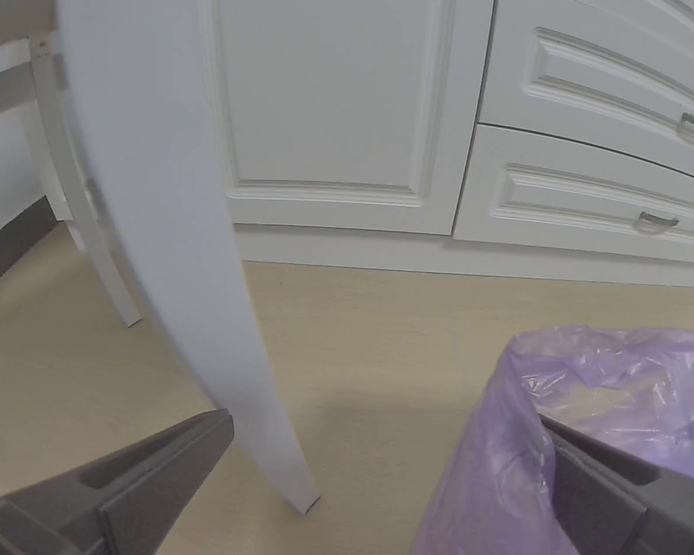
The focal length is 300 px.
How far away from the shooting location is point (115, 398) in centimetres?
32.1

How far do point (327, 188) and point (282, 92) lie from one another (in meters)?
0.146

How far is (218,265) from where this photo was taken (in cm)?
7.1

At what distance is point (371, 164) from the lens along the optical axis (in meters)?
0.396

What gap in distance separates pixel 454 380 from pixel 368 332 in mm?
135

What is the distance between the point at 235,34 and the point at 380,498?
1.777 feet

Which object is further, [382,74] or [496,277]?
[496,277]

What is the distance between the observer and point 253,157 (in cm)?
40.3

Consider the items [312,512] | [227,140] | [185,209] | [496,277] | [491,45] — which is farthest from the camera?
[496,277]

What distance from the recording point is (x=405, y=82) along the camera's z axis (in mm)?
320

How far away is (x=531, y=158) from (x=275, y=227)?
404 mm

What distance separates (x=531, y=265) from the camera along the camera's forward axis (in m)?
0.485

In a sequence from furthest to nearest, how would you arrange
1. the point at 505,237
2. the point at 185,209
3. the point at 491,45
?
the point at 505,237, the point at 491,45, the point at 185,209

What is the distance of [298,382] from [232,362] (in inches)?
11.35

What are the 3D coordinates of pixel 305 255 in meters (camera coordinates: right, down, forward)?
(-0.072, -0.038, 0.517)

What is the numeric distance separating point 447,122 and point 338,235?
0.237 meters

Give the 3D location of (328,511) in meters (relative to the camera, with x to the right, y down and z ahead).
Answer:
(-0.021, 0.223, 0.245)

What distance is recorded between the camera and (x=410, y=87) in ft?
1.062

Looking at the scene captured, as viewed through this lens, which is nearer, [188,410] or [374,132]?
[188,410]

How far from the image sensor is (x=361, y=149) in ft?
1.255

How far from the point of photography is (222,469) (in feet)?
0.891

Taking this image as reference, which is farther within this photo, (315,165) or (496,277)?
(496,277)

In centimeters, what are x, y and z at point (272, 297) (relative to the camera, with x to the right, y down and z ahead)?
(-11.9, 3.1, 47.4)
